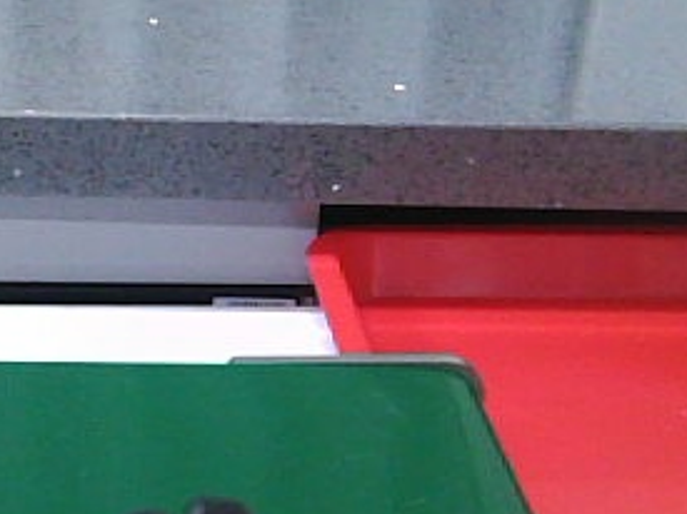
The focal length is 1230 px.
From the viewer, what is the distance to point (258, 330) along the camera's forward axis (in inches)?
21.22

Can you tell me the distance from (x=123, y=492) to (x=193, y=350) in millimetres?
206

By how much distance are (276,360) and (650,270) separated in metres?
0.247

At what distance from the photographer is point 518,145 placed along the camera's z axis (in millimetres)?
531

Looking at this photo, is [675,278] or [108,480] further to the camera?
[675,278]

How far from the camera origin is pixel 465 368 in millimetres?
389

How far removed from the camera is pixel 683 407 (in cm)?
50.9

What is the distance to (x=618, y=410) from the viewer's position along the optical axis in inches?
19.78

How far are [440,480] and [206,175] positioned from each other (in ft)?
0.733

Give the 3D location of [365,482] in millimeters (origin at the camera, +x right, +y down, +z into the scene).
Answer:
(6, 60, 330)

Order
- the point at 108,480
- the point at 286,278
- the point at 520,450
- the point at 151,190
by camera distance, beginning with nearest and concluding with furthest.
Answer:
1. the point at 108,480
2. the point at 520,450
3. the point at 151,190
4. the point at 286,278

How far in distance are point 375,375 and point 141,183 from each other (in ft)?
0.587

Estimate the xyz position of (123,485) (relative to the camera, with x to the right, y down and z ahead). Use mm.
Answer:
(-57, 60, 318)

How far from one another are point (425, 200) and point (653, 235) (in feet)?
0.346

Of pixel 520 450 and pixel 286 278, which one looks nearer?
pixel 520 450

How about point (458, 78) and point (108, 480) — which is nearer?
point (108, 480)

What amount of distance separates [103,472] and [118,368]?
54 mm

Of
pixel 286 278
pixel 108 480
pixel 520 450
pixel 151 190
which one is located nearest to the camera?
pixel 108 480

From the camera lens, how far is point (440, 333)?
21.61 inches

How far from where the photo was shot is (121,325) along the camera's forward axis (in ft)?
1.750

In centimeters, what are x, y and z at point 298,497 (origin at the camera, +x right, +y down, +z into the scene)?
(-1.2, 6.3, 32.1)

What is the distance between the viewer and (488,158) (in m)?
0.531

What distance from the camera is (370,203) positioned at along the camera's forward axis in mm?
535
